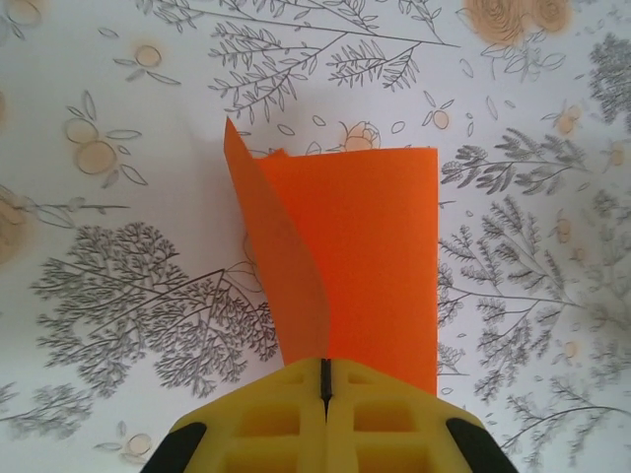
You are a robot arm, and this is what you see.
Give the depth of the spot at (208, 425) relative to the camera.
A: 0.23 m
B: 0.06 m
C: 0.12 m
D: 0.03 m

B

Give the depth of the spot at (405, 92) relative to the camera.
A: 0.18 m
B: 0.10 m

A

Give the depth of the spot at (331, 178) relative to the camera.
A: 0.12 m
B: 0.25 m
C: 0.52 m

A

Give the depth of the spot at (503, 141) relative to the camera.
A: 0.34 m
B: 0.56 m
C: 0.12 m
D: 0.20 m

D

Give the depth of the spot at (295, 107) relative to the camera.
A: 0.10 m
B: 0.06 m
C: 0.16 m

C

